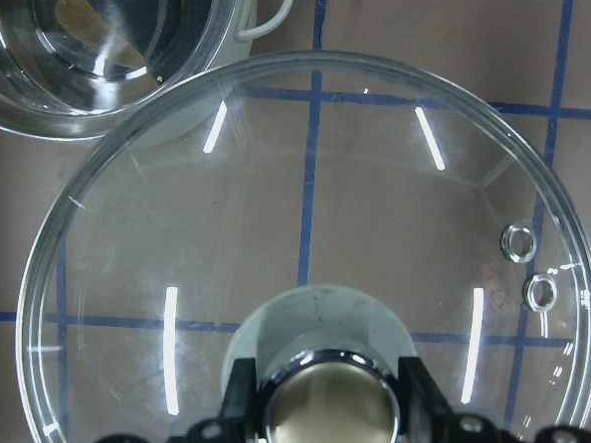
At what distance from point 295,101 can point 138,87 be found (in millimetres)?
142

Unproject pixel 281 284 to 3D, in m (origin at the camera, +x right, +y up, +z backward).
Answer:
(-0.015, -0.064, -0.469)

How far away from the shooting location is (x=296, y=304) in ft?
0.508

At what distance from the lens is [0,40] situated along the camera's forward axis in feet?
1.211

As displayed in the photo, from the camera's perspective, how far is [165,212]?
409 mm

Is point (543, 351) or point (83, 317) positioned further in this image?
point (543, 351)

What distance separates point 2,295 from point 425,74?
463 mm

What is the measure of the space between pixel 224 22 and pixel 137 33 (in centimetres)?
12.6

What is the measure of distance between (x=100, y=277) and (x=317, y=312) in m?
0.314

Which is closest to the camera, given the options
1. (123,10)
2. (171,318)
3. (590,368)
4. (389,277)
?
(590,368)

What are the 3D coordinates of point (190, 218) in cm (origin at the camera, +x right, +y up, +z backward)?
(-9.6, 0.3, -42.5)

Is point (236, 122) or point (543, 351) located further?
point (543, 351)

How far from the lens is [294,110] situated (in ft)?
1.459

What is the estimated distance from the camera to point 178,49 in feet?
1.275

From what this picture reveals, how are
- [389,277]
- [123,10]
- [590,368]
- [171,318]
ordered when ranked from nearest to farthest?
[590,368]
[123,10]
[171,318]
[389,277]

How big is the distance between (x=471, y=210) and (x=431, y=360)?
0.529 feet

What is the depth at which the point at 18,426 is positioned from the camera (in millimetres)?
483

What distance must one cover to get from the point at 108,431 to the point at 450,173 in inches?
14.96

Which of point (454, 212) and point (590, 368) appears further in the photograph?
point (454, 212)

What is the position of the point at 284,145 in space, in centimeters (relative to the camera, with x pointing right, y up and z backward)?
(-1.1, 7.4, -44.9)

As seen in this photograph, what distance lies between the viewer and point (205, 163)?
0.428 m

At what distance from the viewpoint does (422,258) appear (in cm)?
47.0

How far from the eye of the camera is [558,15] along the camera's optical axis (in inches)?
17.23
